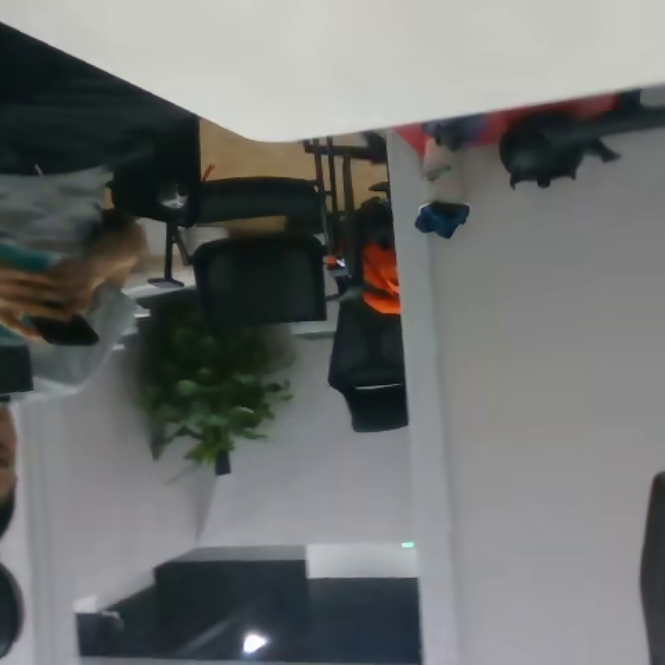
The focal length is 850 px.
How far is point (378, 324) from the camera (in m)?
2.93
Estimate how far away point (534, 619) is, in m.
1.43
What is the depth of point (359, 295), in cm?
290.2
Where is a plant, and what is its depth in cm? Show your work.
Location: (207, 391)
Endpoints: (143, 377), (288, 386)
Size in pixels = √((288 - 143)² + (386 - 377)²) = 145 px
True size ≈ 74.0 cm
Depth = focal length · true size / size in pixels = 850 · 74.0 / 145 = 433.8 cm
